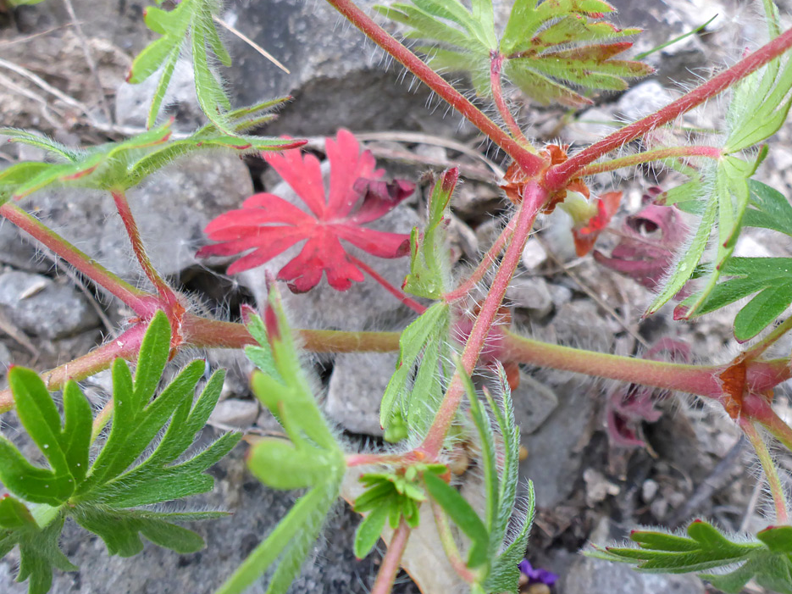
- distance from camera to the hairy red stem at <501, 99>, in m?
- 0.100 meters
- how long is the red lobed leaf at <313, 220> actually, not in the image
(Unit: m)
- 0.037 meters
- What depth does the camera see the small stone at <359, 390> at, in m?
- 0.125 meters
